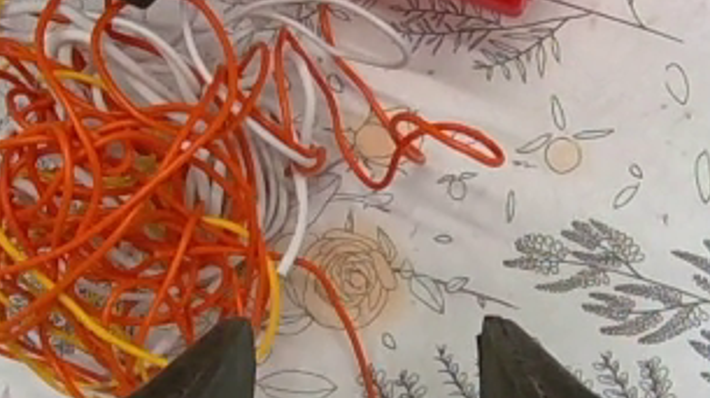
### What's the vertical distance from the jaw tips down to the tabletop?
3.4 inches.

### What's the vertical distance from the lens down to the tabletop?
9.1 inches.

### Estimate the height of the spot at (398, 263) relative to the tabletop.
0.0 inches.

